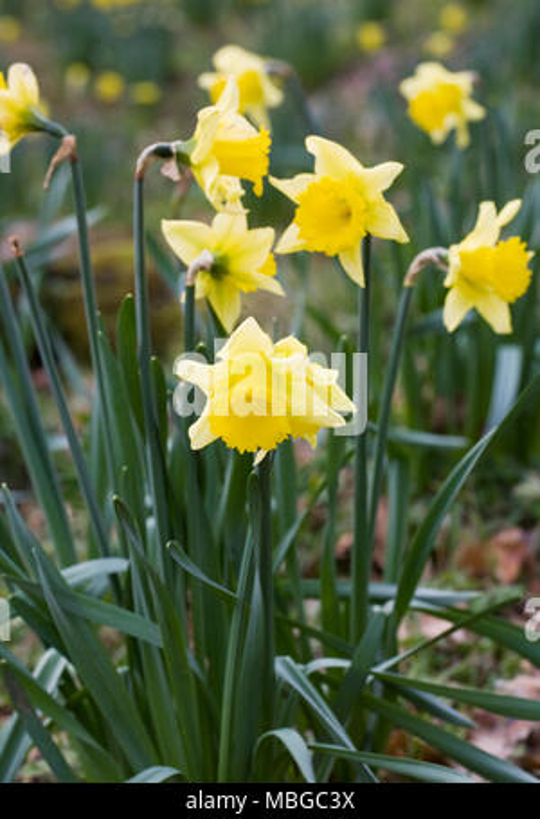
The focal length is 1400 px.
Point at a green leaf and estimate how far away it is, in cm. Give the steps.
Location: (396, 764)
Edge pixels: (310, 746), (472, 782)
Span in pixels = sqrt((472 - 310)^2 + (782 - 746)^2) = 166 px
Actual span ≈ 8.2 cm
Distance from the camera = focal length * actual span / span in pixels = 1400 * 8.2 / 166 = 69.2 cm
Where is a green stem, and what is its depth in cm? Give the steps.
Location: (362, 474)
Edge pixels: (355, 643), (366, 236)
Span in pixels = sqrt((366 - 355)^2 + (643 - 236)^2) = 407 px
Actual span ≈ 22.3 cm
Distance from the camera = focal length * actual span / span in pixels = 1400 * 22.3 / 407 = 76.7 cm
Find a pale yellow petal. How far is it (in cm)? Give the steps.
Location: (188, 238)
Edge pixels: (162, 229), (213, 247)
Span in pixels = sqrt((213 - 162)^2 + (247 - 229)^2) = 54 px
Actual span ≈ 2.7 cm
Distance from the camera = focal length * actual span / span in pixels = 1400 * 2.7 / 54 = 70.0 cm
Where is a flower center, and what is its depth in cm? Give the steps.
Location: (332, 215)
Edge pixels: (323, 252), (339, 180)
Span in pixels = sqrt((339 - 323)^2 + (252 - 180)^2) = 74 px
Actual span ≈ 3.5 cm
Distance from the camera = focal length * actual span / span in pixels = 1400 * 3.5 / 74 = 66.2 cm
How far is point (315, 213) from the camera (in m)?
0.67
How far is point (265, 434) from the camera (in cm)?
58.9
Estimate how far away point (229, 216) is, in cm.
68.7
